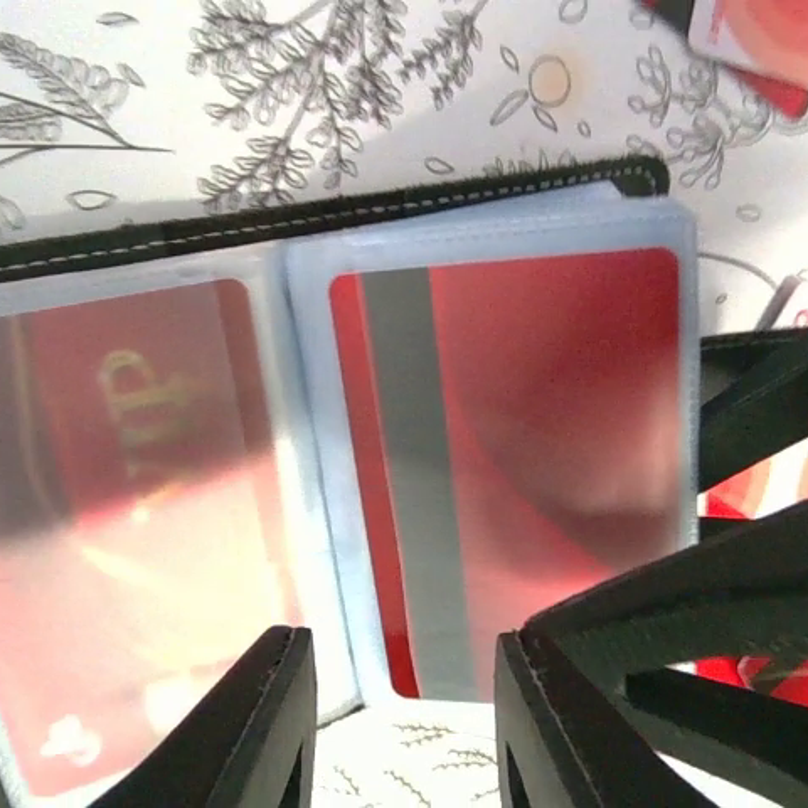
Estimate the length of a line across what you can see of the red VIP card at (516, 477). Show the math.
Real span ≈ 5.4 cm
Opposite edges: (362, 491), (681, 464)
Apparent span = √((681 − 362)² + (491 − 464)²) = 320 px
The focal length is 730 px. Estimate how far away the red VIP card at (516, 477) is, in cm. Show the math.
Distance from the camera = focal length × real span / apparent span = 730 × 5.4 / 320 = 12.3 cm
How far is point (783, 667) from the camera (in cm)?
19.9
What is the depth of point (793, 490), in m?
0.186
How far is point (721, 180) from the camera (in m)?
0.158
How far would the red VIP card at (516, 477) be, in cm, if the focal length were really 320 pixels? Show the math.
Distance from the camera = focal length × real span / apparent span = 320 × 5.4 / 320 = 5.4 cm
